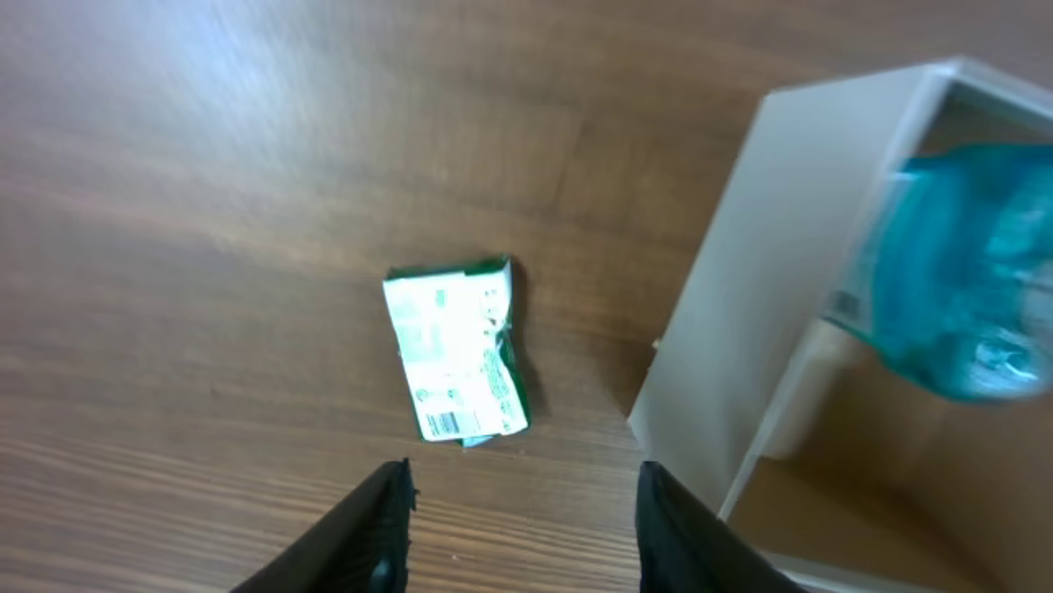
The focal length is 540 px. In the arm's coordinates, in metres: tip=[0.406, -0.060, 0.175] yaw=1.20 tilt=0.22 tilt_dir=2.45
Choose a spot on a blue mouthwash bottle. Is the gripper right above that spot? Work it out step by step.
Blue mouthwash bottle: at (945, 295)
Spot straight below the gripper: (501, 290)
Gap right in the image ≈ 0.126 m
Gap up in the image ≈ 0.021 m
Image right, in the arm's axes = (cos(yaw), sin(yaw)) = (cos(1.20), sin(1.20)) = (0.362, 0.932)
Image up, in the arm's axes = (-sin(yaw), cos(yaw)) = (-0.932, 0.362)
Move = gap right × image right + gap up × image up = 0.126 × (0.362, 0.932) + 0.021 × (-0.932, 0.362) = (0.026, 0.125) m
Goal = tip + move = (0.406, -0.060) + (0.026, 0.125) = (0.432, 0.065) m
Length of the move = √(0.026² + 0.125²) = 0.128 m
Lined up (within 0.02 m)? 0.128 ≥ 0.02, so no
